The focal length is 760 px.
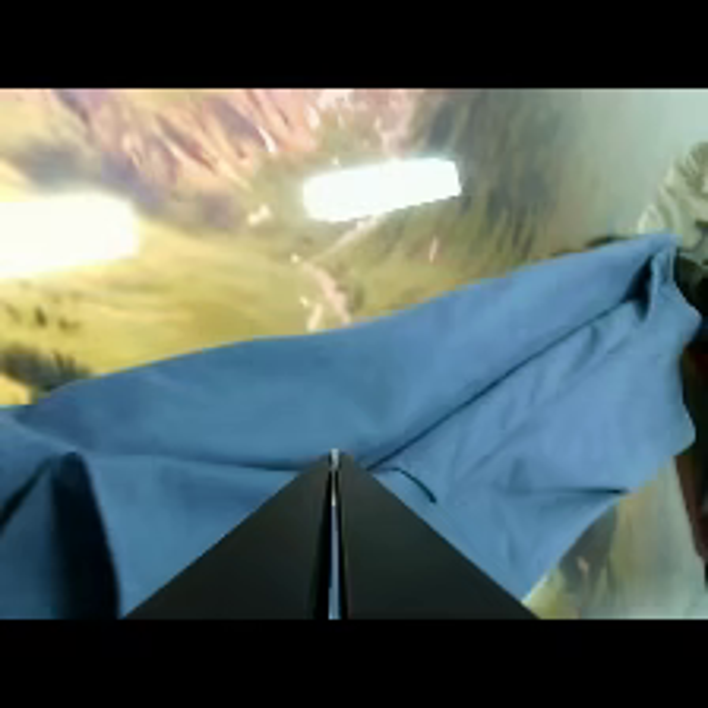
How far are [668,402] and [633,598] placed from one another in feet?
0.580

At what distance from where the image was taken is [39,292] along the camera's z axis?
0.289 m

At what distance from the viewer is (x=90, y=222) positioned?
0.306 meters

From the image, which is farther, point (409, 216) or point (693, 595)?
point (693, 595)

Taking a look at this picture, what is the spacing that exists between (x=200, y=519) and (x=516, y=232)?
13.61 inches

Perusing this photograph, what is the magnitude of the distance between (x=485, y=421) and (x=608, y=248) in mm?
245

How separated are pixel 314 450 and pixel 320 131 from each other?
17.2cm

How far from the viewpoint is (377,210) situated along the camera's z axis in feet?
1.453

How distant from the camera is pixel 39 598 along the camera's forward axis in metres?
0.275

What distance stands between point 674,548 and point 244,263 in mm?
555

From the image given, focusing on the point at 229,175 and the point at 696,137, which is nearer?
the point at 229,175

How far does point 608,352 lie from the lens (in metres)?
0.620

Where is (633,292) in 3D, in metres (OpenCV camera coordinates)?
(0.267, -0.065, 0.667)

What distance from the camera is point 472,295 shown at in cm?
49.4

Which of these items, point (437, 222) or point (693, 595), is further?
point (693, 595)

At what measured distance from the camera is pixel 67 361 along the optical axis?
0.971ft

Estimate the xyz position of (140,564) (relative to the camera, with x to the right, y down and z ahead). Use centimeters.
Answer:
(-7.5, 7.9, 30.2)

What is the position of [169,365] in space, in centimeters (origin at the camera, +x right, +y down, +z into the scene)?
(-6.9, -0.1, 32.5)

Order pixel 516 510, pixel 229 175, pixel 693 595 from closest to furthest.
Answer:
pixel 229 175 < pixel 516 510 < pixel 693 595

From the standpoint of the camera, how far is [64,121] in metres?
0.300

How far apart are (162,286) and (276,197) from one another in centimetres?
8.6

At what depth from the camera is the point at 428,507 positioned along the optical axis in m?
0.441

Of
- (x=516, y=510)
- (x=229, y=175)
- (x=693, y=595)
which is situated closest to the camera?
(x=229, y=175)
